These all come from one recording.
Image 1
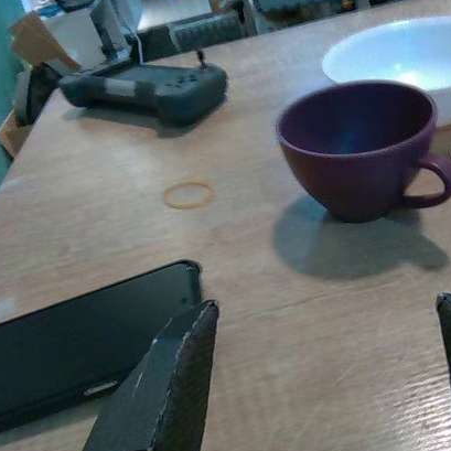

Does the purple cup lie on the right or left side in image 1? Right.
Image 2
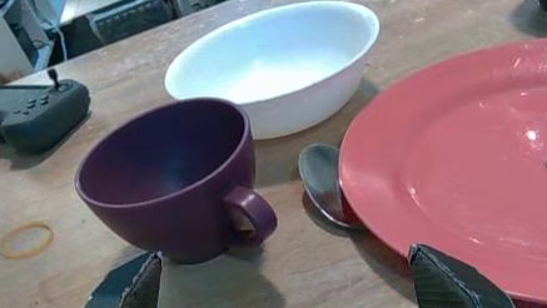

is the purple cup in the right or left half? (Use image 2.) Left.
